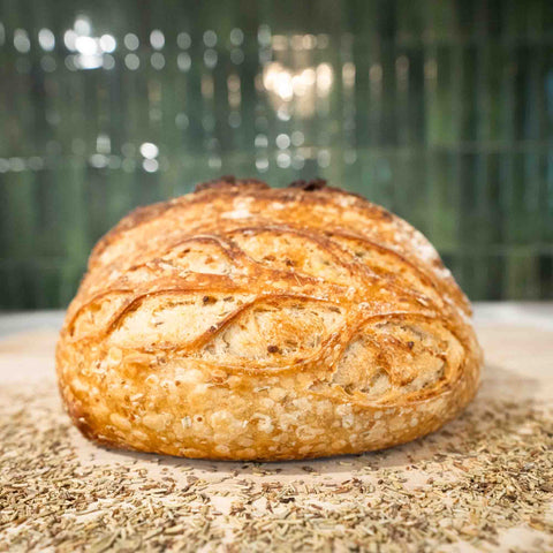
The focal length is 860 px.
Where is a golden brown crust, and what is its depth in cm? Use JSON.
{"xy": [264, 326], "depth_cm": 38.9}
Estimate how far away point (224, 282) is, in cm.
39.5
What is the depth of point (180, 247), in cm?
41.9
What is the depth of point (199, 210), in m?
0.45
